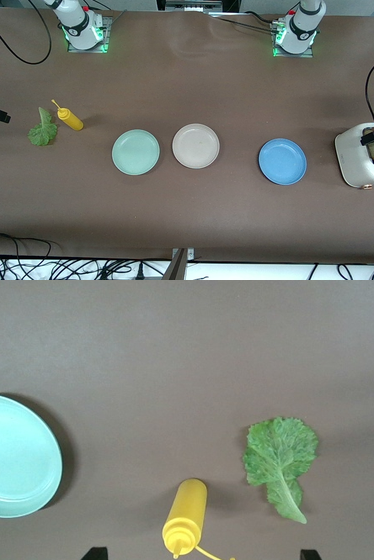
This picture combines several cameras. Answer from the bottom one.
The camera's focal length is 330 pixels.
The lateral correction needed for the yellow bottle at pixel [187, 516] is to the left.
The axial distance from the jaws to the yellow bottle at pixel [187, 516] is 23.4 cm.
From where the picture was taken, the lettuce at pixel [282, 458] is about 49.6 cm away.
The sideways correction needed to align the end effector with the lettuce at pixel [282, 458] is 9.5 cm right.
